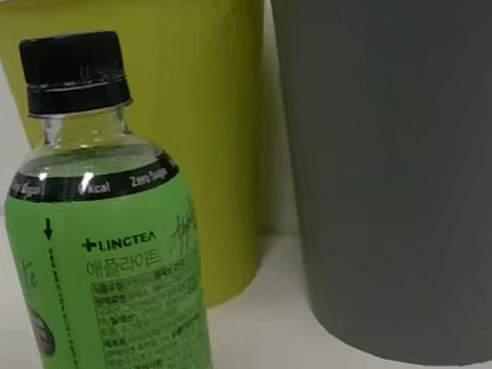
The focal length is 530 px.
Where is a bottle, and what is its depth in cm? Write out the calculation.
Position in the image: (117, 310)
Edges: (31, 322), (200, 279)
Size in the image = sqrt((200 - 31)^2 + (322 - 279)^2) = 174 px
Physical size ≈ 5.8 cm
Distance from the camera = focal length * physical size / size in the image = 530 * 5.8 / 174 = 17.7 cm
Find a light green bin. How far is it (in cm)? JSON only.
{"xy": [188, 124], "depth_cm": 33.3}
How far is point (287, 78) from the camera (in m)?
0.31
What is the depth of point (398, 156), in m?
0.27
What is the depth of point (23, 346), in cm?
38.4
